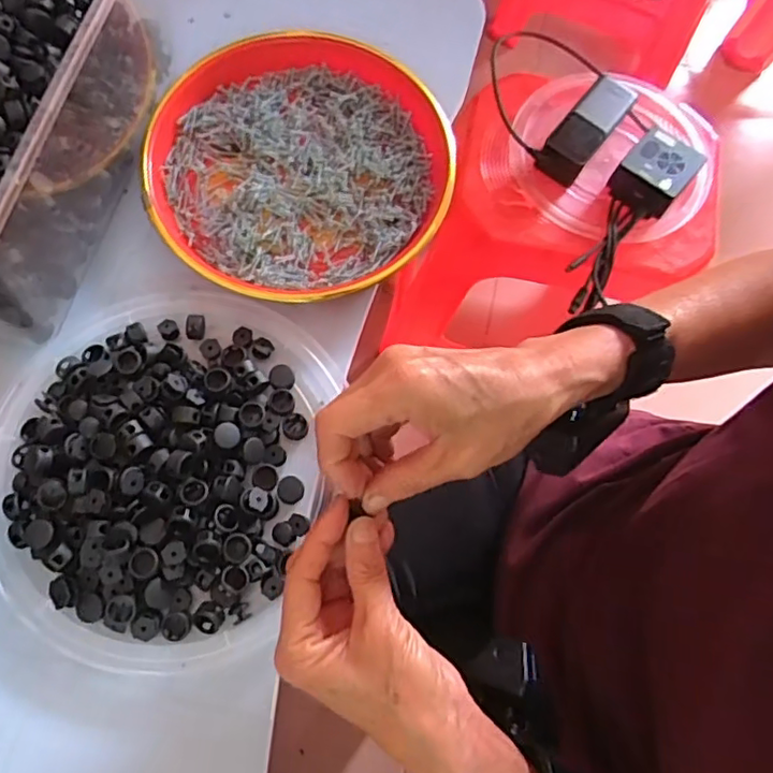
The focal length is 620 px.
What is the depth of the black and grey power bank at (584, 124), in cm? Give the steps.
Edge pixels: (620, 84), (547, 176)
True size ≈ 14.1 cm
Size in the image = sqrt((620 - 547)^2 + (176 - 84)^2) = 117 px
Depth = focal length * true size / size in the image = 620 * 14.1 / 117 = 74.7 cm
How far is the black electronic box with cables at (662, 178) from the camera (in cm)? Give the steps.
Edge pixels: (682, 141), (631, 210)
True size ≈ 10.0 cm
Size in the image = sqrt((682 - 631)^2 + (210 - 141)^2) = 86 px
Depth = focal length * true size / size in the image = 620 * 10.0 / 86 = 72.1 cm
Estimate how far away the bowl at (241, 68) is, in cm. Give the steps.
Edge pixels: (141, 167), (456, 167)
True size ≈ 23.0 cm
Size in the image = 456 - 141 = 315 px
Depth = focal length * true size / size in the image = 620 * 23.0 / 315 = 45.3 cm
